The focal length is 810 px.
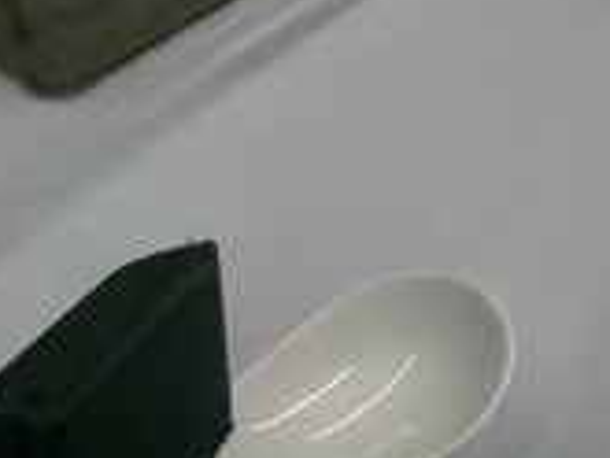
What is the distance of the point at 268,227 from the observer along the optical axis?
0.678 ft

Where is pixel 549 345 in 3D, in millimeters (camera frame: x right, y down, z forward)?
(57, 27, 181)

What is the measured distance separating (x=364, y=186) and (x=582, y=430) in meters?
0.09

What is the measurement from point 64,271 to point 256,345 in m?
0.05

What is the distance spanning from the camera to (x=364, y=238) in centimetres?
20.4

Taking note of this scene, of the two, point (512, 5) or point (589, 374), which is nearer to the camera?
point (589, 374)

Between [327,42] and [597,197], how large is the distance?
0.328 feet

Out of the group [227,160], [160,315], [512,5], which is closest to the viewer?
[160,315]

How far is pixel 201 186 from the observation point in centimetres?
21.6

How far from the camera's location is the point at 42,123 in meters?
0.23

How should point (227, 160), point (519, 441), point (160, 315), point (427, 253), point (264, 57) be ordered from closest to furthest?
point (160, 315) → point (519, 441) → point (427, 253) → point (227, 160) → point (264, 57)

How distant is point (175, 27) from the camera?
0.26m

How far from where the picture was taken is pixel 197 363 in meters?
0.09

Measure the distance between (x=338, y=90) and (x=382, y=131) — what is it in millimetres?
22

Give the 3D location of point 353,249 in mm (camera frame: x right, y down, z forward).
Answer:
(13, 5, 201)

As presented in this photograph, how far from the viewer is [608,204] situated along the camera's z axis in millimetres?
211

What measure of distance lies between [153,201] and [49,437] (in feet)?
0.49

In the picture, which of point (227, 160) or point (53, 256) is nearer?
point (53, 256)

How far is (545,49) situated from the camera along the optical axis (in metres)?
0.26

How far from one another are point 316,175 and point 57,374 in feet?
0.49

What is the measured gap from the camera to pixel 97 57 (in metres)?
0.24

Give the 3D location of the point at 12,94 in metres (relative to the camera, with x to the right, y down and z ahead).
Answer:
(-0.078, -0.037, 0.240)

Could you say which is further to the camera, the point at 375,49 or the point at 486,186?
the point at 375,49
